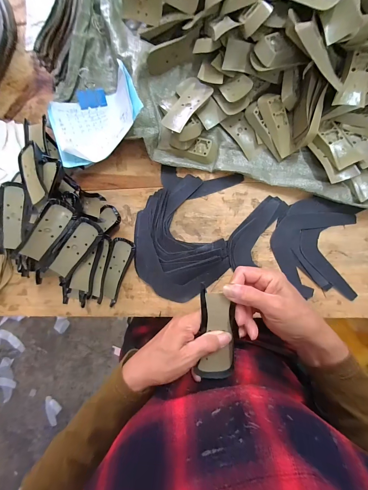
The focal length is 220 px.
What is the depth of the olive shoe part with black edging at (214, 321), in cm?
28.4
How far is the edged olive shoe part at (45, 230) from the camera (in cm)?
33.6
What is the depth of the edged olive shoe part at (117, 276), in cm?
39.1
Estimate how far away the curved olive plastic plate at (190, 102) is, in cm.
38.7
